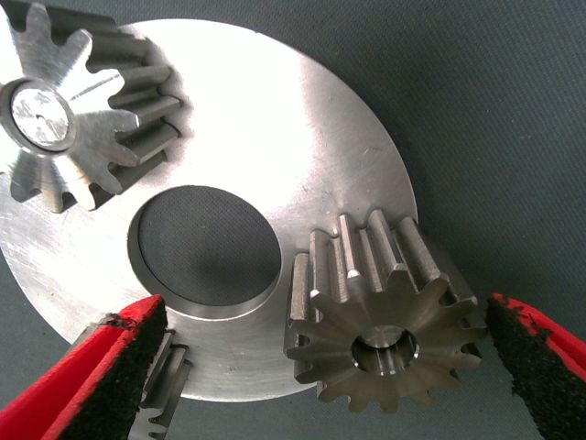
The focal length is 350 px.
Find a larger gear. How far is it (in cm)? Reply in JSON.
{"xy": [385, 322], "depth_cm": 8.2}
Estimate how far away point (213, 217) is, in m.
0.11
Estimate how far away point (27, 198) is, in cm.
8.1
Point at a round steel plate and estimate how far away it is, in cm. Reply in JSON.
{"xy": [302, 119], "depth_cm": 9.2}
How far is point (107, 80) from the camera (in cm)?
6.9
